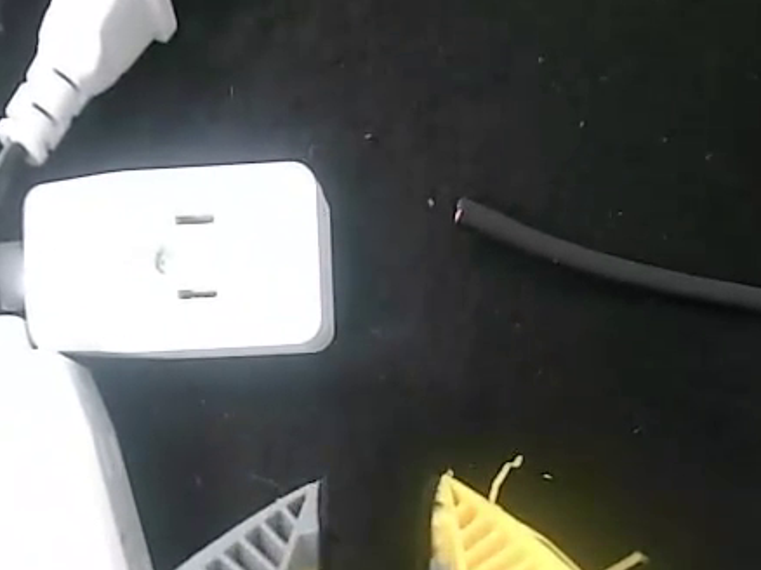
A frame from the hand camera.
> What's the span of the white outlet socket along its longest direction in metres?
about 0.050 metres
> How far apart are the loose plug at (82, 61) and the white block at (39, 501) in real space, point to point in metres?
about 0.073 metres
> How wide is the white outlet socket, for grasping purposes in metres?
about 0.030 metres
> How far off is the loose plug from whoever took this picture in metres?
about 0.133 metres
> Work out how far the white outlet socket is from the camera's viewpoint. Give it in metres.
about 0.130 metres
